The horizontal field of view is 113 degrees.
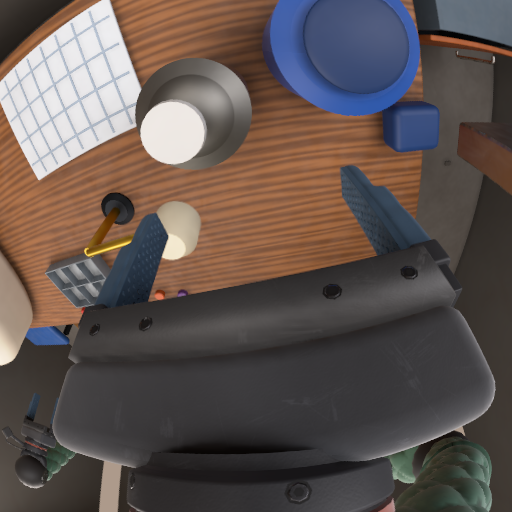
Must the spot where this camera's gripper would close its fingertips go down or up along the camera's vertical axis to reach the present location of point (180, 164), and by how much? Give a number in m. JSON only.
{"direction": "up", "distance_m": 0.098}

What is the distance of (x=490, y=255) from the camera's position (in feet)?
4.543

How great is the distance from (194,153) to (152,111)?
72mm

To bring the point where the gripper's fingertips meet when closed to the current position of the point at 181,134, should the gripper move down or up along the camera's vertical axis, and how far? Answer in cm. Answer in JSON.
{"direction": "up", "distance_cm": 10.7}

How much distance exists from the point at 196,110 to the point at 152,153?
0.074 meters

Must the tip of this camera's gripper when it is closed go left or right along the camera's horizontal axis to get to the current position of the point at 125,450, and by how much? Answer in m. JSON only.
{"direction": "left", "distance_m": 0.023}

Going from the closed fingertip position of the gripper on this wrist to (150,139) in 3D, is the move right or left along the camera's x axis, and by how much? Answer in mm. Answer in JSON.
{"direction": "left", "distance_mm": 118}

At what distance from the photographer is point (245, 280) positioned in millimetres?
829

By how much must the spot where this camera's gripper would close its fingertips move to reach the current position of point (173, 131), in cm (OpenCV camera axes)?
(-8.9, -11.0, 11.3)

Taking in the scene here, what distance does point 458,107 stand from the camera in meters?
1.008

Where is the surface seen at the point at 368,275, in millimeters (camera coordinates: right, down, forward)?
(28, 5, 60)

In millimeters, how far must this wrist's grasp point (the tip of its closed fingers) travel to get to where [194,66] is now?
236

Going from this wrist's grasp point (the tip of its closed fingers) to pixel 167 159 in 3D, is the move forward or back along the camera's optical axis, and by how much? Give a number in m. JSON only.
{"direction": "forward", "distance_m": 0.135}

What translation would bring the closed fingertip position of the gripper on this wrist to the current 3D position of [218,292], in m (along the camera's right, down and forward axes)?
(-0.005, 0.041, -0.080)

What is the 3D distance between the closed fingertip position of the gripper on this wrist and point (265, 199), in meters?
0.503

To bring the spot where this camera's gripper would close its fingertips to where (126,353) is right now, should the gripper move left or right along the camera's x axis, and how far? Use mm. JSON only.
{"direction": "left", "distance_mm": 30}

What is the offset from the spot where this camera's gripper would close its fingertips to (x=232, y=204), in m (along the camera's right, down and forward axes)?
(-0.054, -0.098, 0.496)

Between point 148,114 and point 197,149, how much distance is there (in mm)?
72

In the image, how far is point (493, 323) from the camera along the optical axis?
1.390 meters

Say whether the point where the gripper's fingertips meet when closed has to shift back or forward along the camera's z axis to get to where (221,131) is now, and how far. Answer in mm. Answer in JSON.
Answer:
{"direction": "forward", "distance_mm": 151}
